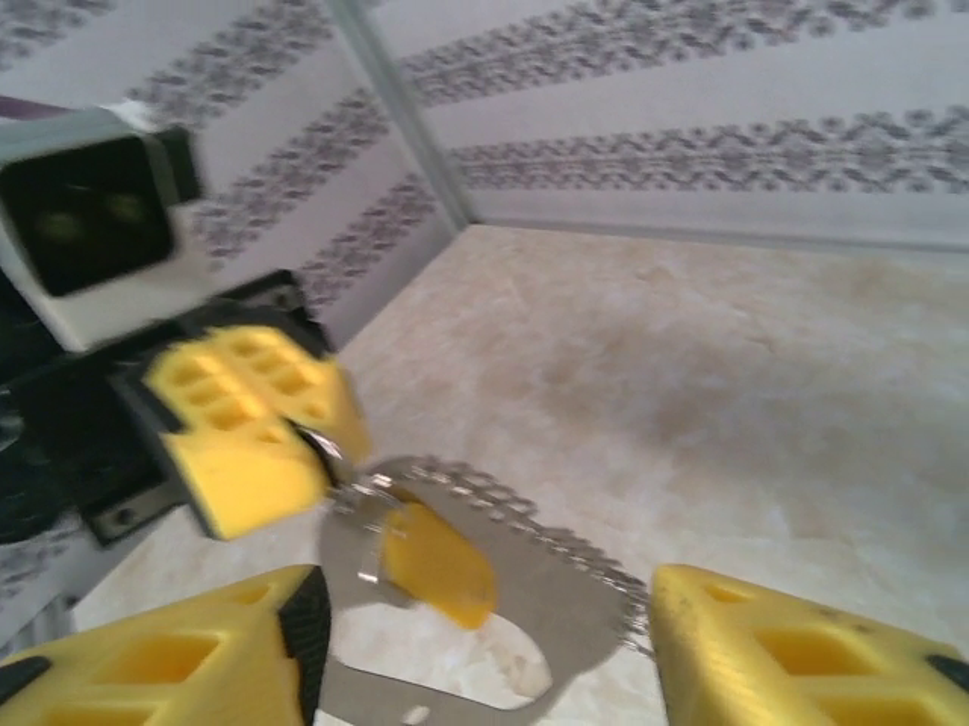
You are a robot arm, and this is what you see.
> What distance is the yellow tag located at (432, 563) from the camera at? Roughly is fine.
16cm
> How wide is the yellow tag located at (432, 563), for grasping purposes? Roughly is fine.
2cm
